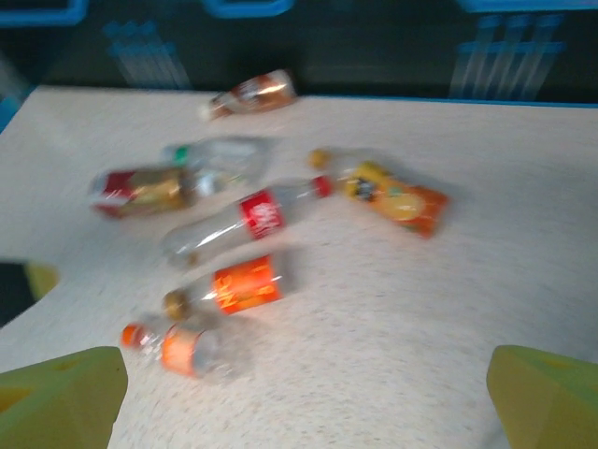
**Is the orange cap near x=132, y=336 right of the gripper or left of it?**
left

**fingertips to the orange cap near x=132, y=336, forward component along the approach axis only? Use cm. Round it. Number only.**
27

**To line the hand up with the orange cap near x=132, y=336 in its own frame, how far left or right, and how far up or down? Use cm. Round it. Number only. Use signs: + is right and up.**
[-21, -24]

